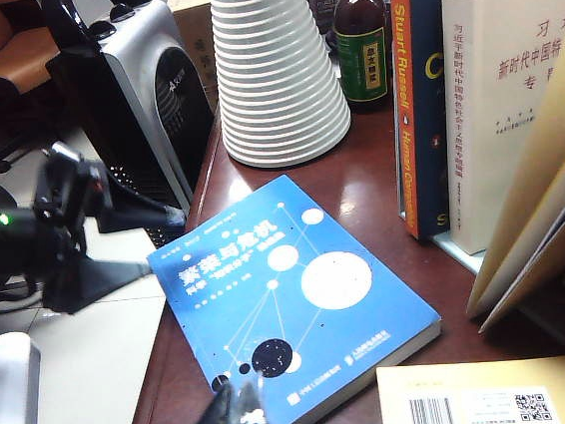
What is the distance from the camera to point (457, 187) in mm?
349

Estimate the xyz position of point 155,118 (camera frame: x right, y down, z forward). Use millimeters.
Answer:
(-144, -106, 513)

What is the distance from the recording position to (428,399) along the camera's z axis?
310mm

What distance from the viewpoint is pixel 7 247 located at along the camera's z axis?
1.142 ft

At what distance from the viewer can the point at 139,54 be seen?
0.492 m

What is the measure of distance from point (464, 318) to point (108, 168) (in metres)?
0.443

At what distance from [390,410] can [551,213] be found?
0.172m

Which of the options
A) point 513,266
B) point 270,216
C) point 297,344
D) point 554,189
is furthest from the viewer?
point 270,216

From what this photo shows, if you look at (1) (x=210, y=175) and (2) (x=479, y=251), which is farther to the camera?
(1) (x=210, y=175)

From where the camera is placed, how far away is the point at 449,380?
0.317 metres

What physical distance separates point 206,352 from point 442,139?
0.248 metres

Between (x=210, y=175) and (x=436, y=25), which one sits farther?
(x=210, y=175)

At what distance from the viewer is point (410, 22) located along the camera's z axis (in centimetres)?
27.8

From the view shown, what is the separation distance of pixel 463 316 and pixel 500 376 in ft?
0.176

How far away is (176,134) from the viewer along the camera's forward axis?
0.545m

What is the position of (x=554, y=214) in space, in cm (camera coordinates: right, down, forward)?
(12.7, 0.1, 21.4)

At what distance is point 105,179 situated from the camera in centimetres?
36.9

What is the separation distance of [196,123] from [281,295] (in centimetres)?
28.9

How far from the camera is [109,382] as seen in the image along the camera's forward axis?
124.1cm

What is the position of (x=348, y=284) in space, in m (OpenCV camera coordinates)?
(0.056, 0.062, 0.386)

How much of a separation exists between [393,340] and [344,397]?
0.180 feet

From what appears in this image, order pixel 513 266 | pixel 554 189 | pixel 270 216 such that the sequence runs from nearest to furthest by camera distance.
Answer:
pixel 554 189, pixel 513 266, pixel 270 216
